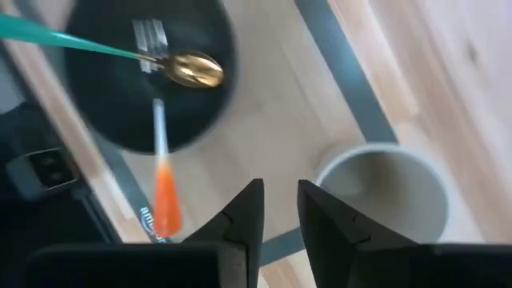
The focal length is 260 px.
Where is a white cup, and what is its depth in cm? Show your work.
Location: (385, 179)
Edge pixels: (331, 153), (448, 213)
Size in pixels = √((448 - 331)² + (213 - 153)²) = 131 px
Actual size ≈ 12.7 cm
Distance = focal length × actual size / size in pixels = 260 × 12.7 / 131 = 25.2 cm
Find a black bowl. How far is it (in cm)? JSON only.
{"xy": [114, 90], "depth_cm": 24.0}
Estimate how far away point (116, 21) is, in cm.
22.6
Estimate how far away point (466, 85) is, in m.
0.233
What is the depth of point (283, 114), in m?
0.262
